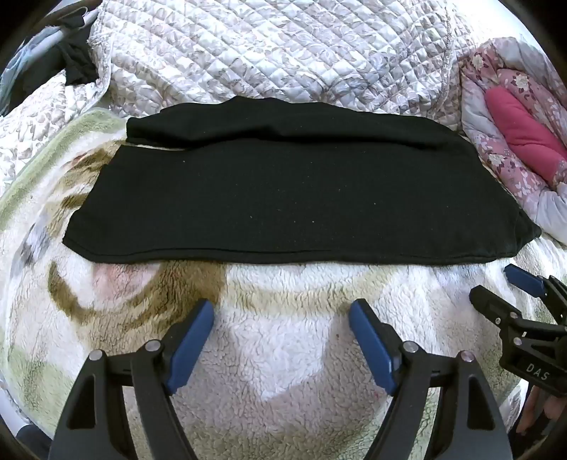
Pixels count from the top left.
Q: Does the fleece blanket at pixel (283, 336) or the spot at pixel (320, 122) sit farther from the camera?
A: the spot at pixel (320, 122)
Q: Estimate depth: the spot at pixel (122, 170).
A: 18 centimeters
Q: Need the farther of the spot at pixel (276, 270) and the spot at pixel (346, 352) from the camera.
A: the spot at pixel (276, 270)
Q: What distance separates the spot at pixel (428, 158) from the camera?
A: 23 centimeters
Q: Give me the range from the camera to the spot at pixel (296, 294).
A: 12 centimeters
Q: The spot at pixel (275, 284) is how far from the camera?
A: 13 centimeters
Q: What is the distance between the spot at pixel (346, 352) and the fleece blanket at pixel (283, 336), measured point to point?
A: 3 centimeters
